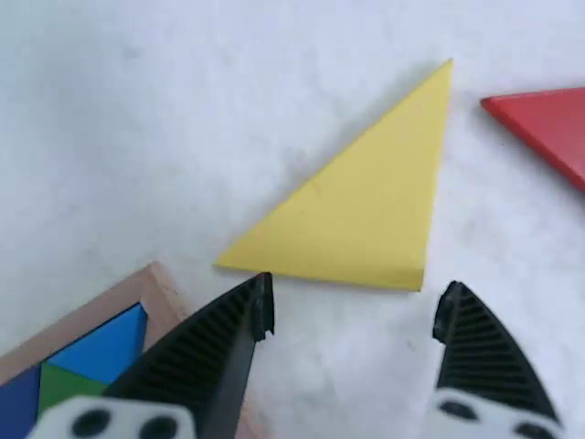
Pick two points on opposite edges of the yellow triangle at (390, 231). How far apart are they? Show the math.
Real size ~ 4.7 cm
Endpoints: (330, 160), (424, 270)
Size in the image = sqrt((424 - 330)**2 + (270 - 160)**2) = 145 px
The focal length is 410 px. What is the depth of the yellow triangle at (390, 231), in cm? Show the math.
Depth = focal length * real size / size in the image = 410 * 4.7 / 145 = 13.3 cm
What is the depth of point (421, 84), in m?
0.12
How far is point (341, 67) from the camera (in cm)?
13.0
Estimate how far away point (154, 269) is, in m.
0.16
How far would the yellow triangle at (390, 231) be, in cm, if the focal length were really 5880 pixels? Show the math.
Depth = focal length * real size / size in the image = 5880 * 4.7 / 145 = 190.6 cm
